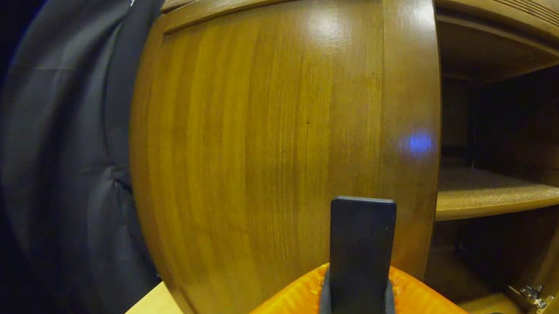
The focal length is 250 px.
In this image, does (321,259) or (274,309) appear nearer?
(274,309)

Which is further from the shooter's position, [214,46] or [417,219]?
[214,46]

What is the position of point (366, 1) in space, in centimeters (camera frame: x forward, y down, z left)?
(12.8, -12.5, -5.1)

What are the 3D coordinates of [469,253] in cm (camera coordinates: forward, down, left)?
(42.1, 28.9, -44.5)

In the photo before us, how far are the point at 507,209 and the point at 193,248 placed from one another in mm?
326

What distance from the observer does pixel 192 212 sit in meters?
0.211

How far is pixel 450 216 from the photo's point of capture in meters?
0.172

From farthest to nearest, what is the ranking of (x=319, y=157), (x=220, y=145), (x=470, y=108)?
(x=470, y=108) > (x=220, y=145) > (x=319, y=157)

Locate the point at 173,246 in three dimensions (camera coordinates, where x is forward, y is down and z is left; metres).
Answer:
(0.238, 0.109, 0.126)

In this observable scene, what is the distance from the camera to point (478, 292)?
0.290 meters

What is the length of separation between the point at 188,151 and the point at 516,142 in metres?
0.481

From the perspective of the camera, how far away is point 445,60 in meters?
0.290

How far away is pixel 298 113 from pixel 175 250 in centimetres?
21.9

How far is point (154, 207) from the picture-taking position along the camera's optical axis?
23.8 centimetres

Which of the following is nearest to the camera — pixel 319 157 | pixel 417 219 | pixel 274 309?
pixel 274 309

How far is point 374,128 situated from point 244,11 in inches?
5.85

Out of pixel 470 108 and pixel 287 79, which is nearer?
pixel 287 79

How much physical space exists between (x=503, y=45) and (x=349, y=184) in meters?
0.266

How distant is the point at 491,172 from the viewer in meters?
0.332

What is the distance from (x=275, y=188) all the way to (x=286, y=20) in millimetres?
136

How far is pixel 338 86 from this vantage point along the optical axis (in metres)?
0.143

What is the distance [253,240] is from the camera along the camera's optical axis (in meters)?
0.185

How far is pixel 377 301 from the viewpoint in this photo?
4.20 inches
